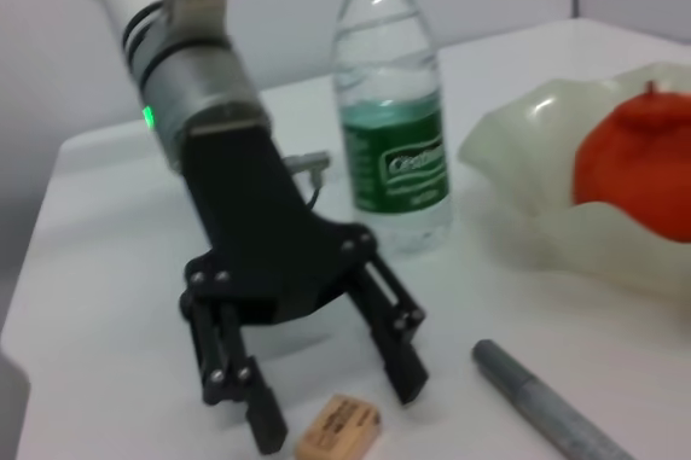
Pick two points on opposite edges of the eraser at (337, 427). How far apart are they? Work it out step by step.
True span ≈ 2.9 cm
Endpoints: (309, 427), (382, 427)
Span in pixels = 382 - 309 = 73 px
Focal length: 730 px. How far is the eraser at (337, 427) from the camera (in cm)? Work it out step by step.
Distance from the camera = focal length * true span / span in pixels = 730 * 2.9 / 73 = 29.0 cm
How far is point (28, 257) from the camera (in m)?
0.51
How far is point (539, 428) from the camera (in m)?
0.28
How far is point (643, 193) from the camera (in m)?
0.37
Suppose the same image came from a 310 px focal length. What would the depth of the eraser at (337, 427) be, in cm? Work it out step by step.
Distance from the camera = focal length * true span / span in pixels = 310 * 2.9 / 73 = 12.3 cm
